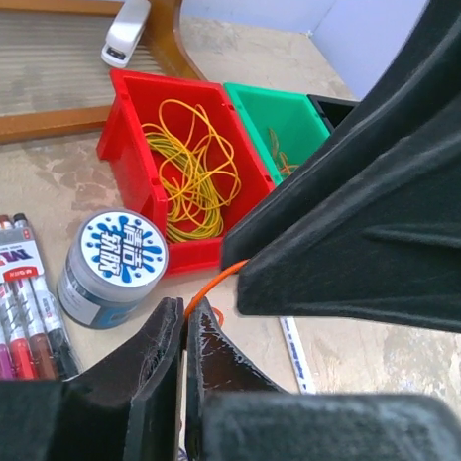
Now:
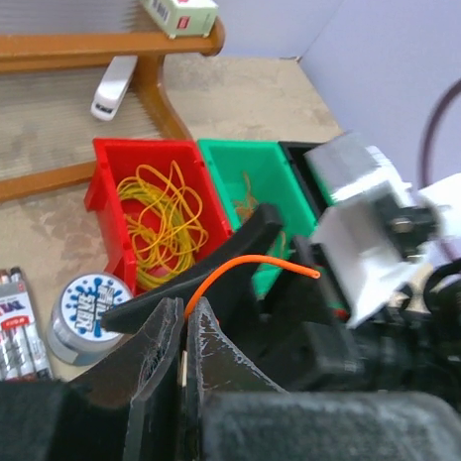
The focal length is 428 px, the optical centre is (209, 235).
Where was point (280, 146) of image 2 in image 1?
[309, 99]
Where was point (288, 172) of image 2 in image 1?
[321, 125]
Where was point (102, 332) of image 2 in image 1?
[132, 277]
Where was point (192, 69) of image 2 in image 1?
[204, 32]
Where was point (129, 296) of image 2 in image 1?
[160, 240]
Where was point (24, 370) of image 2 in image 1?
[32, 329]
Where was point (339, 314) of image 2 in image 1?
moved
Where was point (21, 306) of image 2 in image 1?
[27, 256]
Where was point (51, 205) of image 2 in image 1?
[58, 152]
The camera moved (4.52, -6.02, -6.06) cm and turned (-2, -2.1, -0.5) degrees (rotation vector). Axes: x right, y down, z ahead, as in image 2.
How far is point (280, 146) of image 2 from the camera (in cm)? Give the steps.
In image 1: (309, 99)
Lens distortion: small
Without the rotation = (309, 99) rotated by (2, 2.1, 0.5) degrees = (328, 82)
Disparity in y = 82 - 146 = -64 px
Pixels from centre = 82 - 235 = -153 px
Depth = (focal length × move down - pixels from centre × move ahead) / disparity = (428 × (-6.02) - (-153) × (-6.06)) / (-64) = (-2576.56 - 927.18) / (-64) = -3503.74 / (-64) = 54.7 cm
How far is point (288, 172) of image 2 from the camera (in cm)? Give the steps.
In image 1: (321, 125)
Lens distortion: small
Without the rotation = (321, 125) rotated by (2, 2.1, 0.5) degrees = (340, 109)
Disparity in y = 109 - 172 = -63 px
Pixels from centre = 109 - 235 = -126 px
Depth = (focal length × move down - pixels from centre × move ahead) / disparity = (428 × (-6.02) - (-126) × (-6.06)) / (-63) = (-2576.56 - 763.56) / (-63) = -3340.12 / (-63) = 53.0 cm
